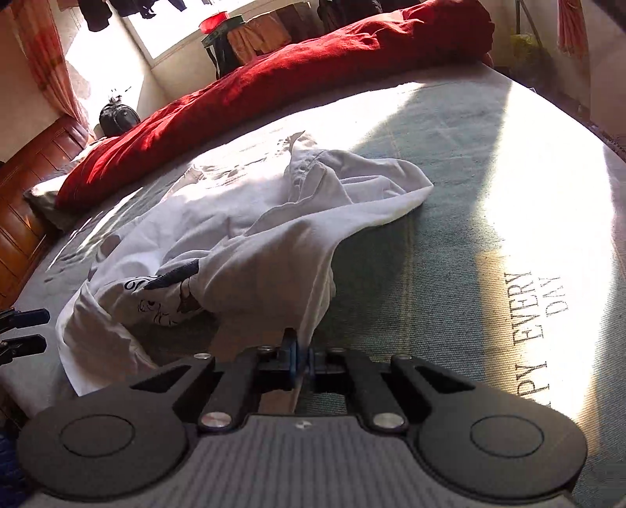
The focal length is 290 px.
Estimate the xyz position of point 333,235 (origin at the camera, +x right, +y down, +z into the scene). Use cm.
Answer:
(1.5, -1.7, 15.0)

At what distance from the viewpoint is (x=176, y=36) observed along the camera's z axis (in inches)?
68.16

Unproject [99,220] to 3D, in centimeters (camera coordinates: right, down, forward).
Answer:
(-60.3, -14.4, 70.1)

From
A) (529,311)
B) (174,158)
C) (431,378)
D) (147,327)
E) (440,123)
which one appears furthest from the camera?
(174,158)

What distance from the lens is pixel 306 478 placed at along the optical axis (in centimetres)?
4.0

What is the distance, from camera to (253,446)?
48 mm

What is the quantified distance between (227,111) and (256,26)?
47.21 inches

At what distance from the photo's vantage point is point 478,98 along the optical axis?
0.339 m

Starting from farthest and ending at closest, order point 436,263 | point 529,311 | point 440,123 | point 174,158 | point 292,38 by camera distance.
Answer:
point 292,38 → point 174,158 → point 440,123 → point 436,263 → point 529,311

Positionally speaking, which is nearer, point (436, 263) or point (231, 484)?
point (231, 484)

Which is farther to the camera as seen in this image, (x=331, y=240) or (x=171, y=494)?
(x=331, y=240)

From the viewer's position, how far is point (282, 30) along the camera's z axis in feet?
4.199

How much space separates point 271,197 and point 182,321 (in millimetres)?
155

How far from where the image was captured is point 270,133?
0.502m

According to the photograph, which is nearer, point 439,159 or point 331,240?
point 331,240

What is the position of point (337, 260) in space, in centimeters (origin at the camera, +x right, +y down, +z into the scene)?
(2.8, -0.7, 23.7)

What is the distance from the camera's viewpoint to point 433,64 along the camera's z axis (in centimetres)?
51.2

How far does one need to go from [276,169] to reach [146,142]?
0.609 m

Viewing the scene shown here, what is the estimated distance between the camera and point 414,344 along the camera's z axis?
0.169 meters

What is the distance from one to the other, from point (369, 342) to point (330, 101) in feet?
1.672

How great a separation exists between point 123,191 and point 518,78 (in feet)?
7.728

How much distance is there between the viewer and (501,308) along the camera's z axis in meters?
0.157

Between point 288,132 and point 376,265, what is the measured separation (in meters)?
0.351
